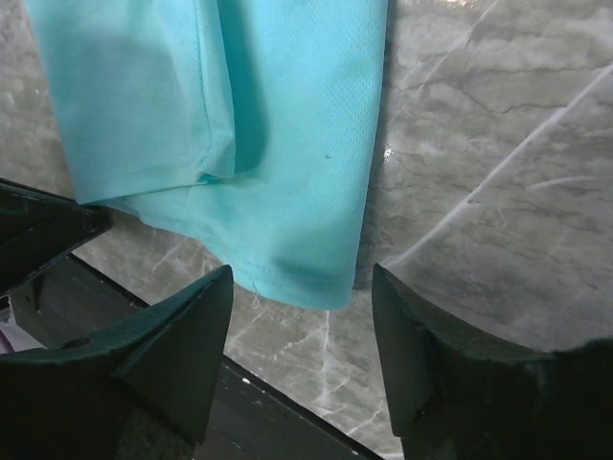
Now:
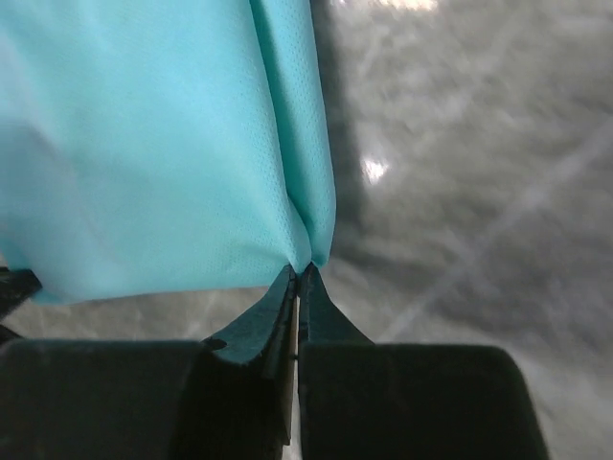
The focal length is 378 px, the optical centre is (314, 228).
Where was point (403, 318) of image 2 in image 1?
[511, 155]
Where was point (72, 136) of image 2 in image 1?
out of view
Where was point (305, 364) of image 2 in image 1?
on the gripper
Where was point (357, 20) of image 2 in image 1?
out of view
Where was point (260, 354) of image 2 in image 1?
on the gripper
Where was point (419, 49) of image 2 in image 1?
out of view
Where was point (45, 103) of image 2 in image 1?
out of view
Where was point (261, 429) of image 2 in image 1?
on the gripper
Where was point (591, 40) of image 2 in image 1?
out of view
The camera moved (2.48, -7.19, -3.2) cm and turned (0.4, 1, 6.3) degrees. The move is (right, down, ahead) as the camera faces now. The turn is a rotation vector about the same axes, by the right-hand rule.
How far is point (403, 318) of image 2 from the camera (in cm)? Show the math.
Same point in image 1: (511, 155)
Lens distortion: small
Corrected for the turn = (511, 155) rotated by (-0.4, -1, -6.3) degrees = (493, 138)
Shift in y = 138 − 318 = -180 px
Pixels from centre = 138 − 228 = -90 px
Depth = (focal length × move down − pixels from centre × move ahead) / shift = (378 × (-7.19) − (-90) × (-3.2)) / (-180) = (-2717.82 − 288) / (-180) = -3005.82 / (-180) = 16.7 cm
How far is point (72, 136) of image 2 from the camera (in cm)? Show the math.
Same point in image 1: out of view, so can't triangulate
Depth ≈ 18.2 cm
